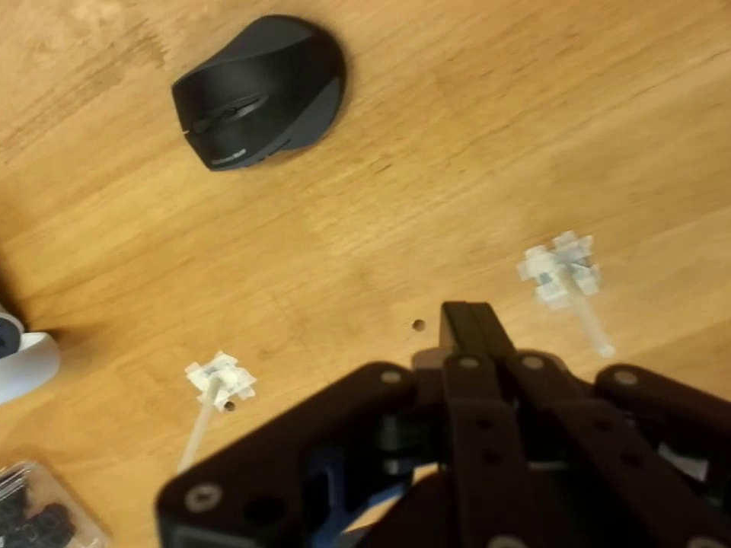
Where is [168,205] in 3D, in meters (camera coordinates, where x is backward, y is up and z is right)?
(-0.365, 0.045, -0.129)

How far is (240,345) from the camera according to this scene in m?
0.41

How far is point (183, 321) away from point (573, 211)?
27.5 cm

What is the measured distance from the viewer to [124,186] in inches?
14.26

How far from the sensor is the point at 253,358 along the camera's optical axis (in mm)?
408

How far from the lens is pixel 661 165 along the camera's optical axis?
33.0 centimetres

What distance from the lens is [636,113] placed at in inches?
12.55

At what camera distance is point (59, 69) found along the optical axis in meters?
0.34

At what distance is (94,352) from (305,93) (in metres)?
0.26

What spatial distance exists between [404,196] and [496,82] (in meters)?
0.08

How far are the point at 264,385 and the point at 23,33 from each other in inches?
10.73

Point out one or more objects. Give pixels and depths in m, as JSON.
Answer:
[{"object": "mouse", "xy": [265, 87], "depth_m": 0.300}]

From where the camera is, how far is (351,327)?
39.1 cm

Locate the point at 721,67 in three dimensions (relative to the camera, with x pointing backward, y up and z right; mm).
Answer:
(-306, 112, 193)

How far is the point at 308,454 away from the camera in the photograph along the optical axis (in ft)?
0.31

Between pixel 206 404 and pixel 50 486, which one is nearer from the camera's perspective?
pixel 206 404

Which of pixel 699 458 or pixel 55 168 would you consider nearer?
pixel 699 458

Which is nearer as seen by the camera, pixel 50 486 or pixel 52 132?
pixel 52 132
